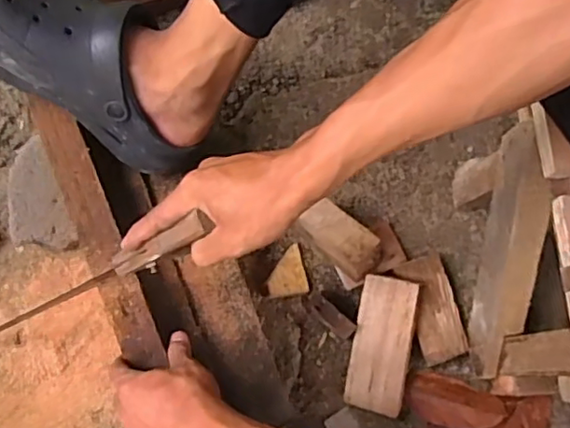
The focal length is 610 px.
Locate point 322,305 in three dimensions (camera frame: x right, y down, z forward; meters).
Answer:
(0.041, 0.102, 0.687)

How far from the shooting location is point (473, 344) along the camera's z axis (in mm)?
702

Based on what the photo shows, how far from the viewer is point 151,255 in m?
0.467

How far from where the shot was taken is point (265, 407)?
612 millimetres

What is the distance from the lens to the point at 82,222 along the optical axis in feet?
1.794

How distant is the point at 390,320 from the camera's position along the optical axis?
0.683m

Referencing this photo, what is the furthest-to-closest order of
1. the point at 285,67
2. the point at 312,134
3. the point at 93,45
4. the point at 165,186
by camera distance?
the point at 285,67 → the point at 165,186 → the point at 93,45 → the point at 312,134

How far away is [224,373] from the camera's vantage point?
610mm

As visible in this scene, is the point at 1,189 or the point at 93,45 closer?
the point at 93,45

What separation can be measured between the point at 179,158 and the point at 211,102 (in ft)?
0.231

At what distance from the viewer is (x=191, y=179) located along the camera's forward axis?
434 mm

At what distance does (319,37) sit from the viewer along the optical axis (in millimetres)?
817

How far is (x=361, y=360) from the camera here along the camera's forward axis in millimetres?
685

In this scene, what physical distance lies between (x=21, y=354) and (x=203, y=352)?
0.767 ft

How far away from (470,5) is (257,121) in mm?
451

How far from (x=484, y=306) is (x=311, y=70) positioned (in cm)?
36.6

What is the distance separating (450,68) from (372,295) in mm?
384

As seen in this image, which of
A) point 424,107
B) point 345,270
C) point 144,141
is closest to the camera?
point 424,107

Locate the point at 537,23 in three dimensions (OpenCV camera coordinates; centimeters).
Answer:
(12.9, -9.8, 32.5)

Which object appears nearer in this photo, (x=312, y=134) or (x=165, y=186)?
(x=312, y=134)

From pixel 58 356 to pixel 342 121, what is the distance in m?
0.469

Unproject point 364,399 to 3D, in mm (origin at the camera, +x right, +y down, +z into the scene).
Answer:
(87, 205, 684)

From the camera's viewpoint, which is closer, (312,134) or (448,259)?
(312,134)
